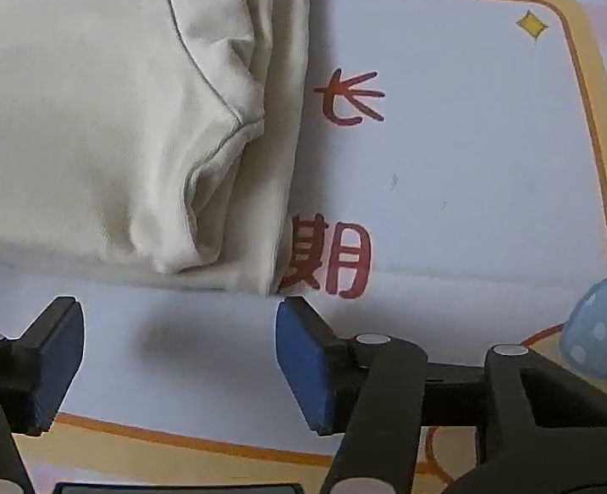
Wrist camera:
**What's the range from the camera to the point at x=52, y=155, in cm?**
The camera is 17.8 cm from the point at x=52, y=155.

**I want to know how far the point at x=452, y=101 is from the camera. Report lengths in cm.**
21.6 cm or so.

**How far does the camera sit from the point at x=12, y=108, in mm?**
The depth is 187 mm.

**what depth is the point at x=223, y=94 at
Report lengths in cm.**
I'd say 17.6 cm.

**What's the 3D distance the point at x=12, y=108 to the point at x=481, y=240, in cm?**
Just about 15.6 cm.

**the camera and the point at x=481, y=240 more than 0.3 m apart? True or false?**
False

